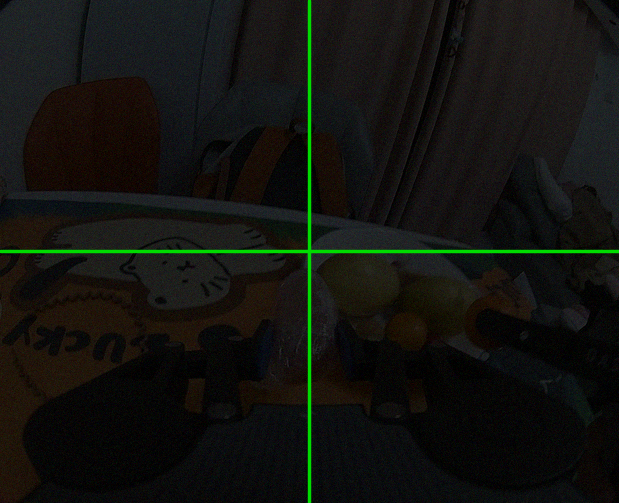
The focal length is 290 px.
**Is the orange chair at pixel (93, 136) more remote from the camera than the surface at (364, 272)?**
Yes.

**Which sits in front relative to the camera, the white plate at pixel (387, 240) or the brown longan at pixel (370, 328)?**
The brown longan.

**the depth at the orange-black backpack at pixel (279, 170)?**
Roughly 616 mm.

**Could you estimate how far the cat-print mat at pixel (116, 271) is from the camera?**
Roughly 254 mm.

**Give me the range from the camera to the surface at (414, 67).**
Roughly 1122 mm.

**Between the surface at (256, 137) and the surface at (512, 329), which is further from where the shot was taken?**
The surface at (256, 137).

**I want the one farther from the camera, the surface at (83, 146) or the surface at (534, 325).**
The surface at (83, 146).

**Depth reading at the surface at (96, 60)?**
Roughly 601 mm.

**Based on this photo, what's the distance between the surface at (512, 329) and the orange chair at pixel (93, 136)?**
Roughly 1045 mm.

